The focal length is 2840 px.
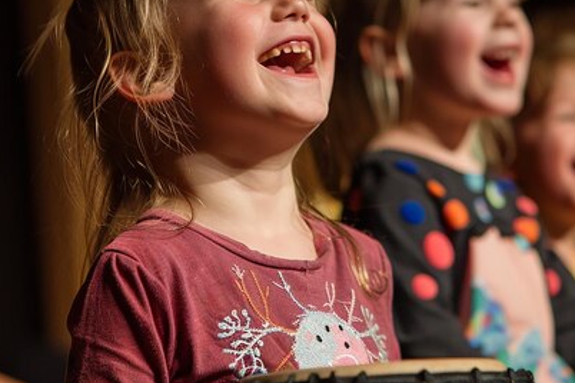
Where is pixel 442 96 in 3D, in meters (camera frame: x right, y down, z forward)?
(0.28, -0.17, 5.09)

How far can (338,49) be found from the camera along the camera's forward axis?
5.29m

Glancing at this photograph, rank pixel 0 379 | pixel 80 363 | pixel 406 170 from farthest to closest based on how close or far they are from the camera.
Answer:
pixel 0 379 → pixel 406 170 → pixel 80 363

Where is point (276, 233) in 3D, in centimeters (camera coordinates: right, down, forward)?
(-1, 6, 373)

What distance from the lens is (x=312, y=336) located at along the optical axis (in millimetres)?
3509

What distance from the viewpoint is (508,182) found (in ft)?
17.4

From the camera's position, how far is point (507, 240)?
5.00m

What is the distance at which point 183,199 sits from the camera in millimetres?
3680

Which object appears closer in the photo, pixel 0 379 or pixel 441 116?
pixel 441 116

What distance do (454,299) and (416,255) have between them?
18cm

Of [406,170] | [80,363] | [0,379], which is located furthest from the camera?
[0,379]

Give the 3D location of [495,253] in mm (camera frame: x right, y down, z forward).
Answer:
(360, 108, 4911)

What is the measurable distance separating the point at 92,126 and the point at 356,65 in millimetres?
1544

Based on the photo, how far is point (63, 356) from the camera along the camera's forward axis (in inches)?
284

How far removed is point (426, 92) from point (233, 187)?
58.9 inches

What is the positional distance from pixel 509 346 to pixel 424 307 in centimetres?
33

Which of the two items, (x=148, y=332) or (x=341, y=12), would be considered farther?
(x=341, y=12)

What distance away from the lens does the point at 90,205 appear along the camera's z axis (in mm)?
3826

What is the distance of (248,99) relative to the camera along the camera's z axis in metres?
3.61

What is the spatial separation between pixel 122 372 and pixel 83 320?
10cm

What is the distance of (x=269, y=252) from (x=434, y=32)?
5.09 ft

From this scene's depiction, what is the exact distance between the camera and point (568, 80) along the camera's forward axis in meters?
5.98

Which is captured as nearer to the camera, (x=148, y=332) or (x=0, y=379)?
(x=148, y=332)
